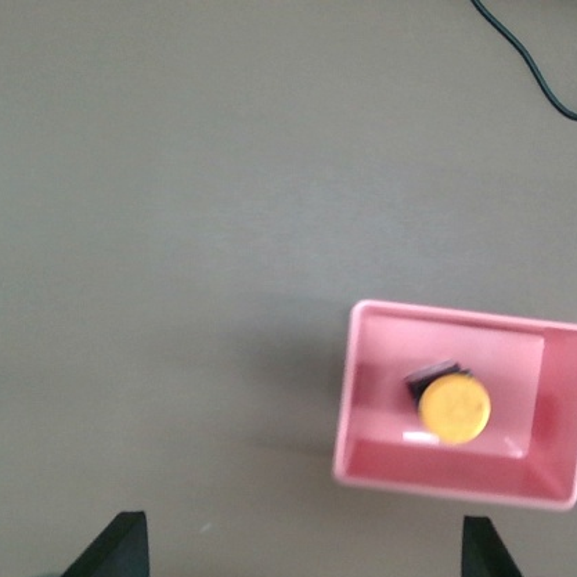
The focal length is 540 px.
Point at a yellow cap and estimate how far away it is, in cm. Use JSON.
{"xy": [454, 404], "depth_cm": 29.8}
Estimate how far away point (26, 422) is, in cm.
39.0
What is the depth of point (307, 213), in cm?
37.4
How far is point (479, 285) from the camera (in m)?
0.374
